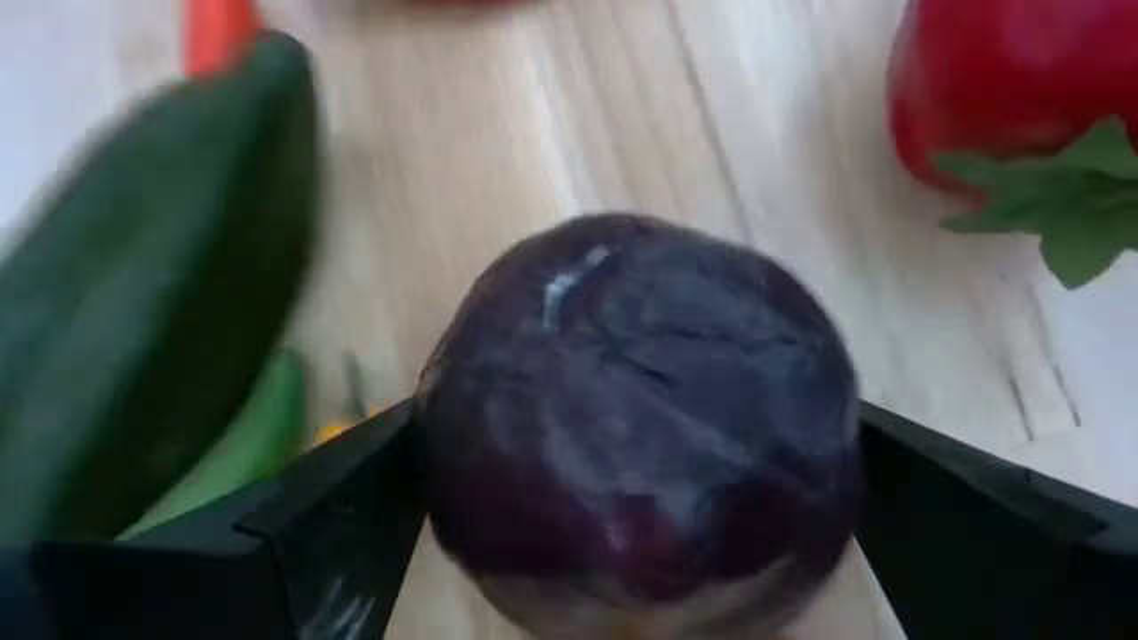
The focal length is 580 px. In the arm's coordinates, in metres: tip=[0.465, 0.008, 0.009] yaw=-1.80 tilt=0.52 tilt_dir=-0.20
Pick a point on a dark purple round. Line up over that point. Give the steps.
Dark purple round: pixel (642, 427)
Where the gripper would land: (631, 421)
Offset right in the image ≈ -0.001 m
Offset up in the image ≈ 0.000 m
Image right, in the arm's axes = (cos(yaw), sin(yaw)) = (cos(-1.80), sin(-1.80)) = (-0.227, -0.974)
Image up, in the arm's axes = (-sin(yaw), cos(yaw)) = (0.974, -0.227)
Move = offset right × image right + offset up × image up = -0.001 × (-0.227, -0.974) + 0.000 × (0.974, -0.227) = (0.000, 0.001) m
New position = tip + move = (0.465, 0.008) + (0.000, 0.001) = (0.465, 0.009) m
Distance to move = √(0.000² + 0.001²) = 0.001 m
Already lined up (within 0.02 m)? 0.001 < 0.02, so yes
